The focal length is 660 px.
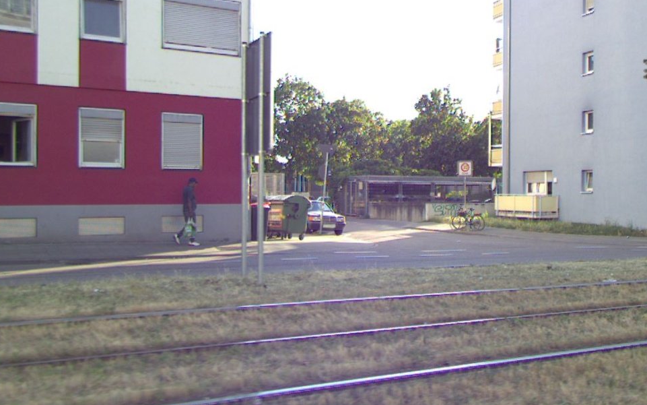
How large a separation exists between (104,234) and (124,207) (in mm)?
852

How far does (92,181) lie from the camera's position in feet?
58.8

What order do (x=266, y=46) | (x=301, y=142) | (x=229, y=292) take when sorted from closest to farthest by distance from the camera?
1. (x=229, y=292)
2. (x=266, y=46)
3. (x=301, y=142)

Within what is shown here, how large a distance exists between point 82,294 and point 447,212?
28483mm

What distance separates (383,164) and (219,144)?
92.7 feet

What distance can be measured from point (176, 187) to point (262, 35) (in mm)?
9722

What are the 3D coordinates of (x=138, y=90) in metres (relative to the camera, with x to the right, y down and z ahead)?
(-5.00, -2.93, 18.37)

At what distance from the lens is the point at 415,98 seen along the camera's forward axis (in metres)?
61.5

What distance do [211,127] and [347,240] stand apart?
507 cm

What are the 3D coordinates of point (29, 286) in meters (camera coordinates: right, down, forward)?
(-3.63, 1.00, 8.57)

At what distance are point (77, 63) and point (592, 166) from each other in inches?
922

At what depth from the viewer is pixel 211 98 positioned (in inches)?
758

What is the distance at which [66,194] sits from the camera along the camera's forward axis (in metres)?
17.7

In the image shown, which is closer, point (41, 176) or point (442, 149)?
point (41, 176)

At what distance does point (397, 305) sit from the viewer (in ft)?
23.7

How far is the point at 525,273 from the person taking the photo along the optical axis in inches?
398

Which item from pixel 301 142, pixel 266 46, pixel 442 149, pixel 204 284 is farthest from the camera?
pixel 442 149

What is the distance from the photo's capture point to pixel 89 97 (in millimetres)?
17815

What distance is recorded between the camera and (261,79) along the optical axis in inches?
365

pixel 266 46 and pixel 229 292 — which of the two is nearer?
pixel 229 292

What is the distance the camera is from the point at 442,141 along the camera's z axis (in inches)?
2330

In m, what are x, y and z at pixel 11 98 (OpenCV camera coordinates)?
(-7.71, -2.50, 17.08)

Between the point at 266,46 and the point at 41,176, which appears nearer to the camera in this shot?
the point at 266,46
